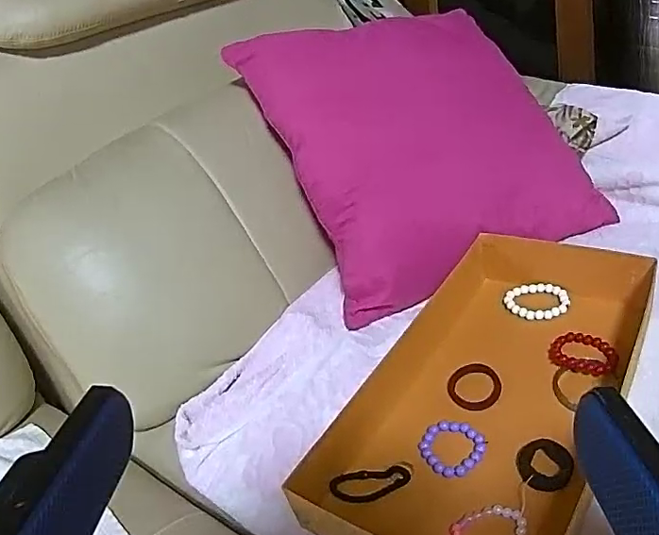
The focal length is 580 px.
From this vantage point, how far off is the point at (625, 47)? Answer in a sentence. The point at (625, 47) sits about 111.8 cm away.
Give me the range from the camera to the point at (206, 501). Answer in a sentence. The point at (206, 501) sits about 52.2 cm away.
Which is nearer in depth, the point at (79, 366) or the point at (263, 217)? Answer in a sentence. That would be the point at (79, 366).
Tell me the distance from the viewpoint to the point at (490, 440). Tell me briefly. 44.7 cm from the camera.
